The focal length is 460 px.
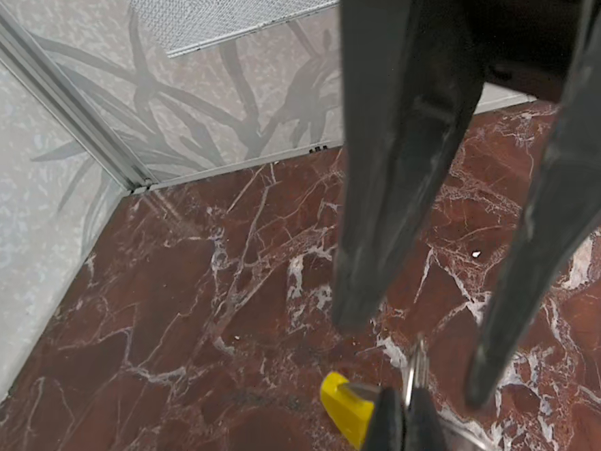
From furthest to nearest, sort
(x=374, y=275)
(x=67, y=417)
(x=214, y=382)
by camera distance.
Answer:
(x=67, y=417), (x=214, y=382), (x=374, y=275)

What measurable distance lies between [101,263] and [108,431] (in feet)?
0.778

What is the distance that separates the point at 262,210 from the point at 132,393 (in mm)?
219

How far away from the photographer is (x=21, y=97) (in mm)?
707

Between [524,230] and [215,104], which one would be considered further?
[215,104]

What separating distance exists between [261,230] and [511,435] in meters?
0.353

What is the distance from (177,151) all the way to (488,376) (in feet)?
2.505

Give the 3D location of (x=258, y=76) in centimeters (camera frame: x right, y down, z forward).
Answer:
(-5.4, -20.1, 66.2)

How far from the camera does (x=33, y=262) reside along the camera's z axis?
2.311 ft

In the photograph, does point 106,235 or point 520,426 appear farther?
point 106,235

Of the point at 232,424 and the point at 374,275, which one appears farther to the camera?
the point at 232,424

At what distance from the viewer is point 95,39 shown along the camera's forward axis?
669 millimetres

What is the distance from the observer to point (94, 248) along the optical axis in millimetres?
728

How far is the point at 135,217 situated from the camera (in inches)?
28.67

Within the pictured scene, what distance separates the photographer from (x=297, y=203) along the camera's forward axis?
1.931 feet

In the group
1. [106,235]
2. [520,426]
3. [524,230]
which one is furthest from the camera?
[106,235]

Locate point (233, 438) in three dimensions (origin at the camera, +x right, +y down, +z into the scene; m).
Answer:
(-0.049, 0.165, 0.444)

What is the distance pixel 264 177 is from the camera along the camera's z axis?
25.76 inches

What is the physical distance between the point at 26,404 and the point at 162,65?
0.400 meters

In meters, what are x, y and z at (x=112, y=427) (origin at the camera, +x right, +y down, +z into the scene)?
(-0.166, 0.171, 0.517)

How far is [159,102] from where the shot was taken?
729 millimetres

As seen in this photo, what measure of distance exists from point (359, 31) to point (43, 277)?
0.711 meters

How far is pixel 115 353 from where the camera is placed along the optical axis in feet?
1.891
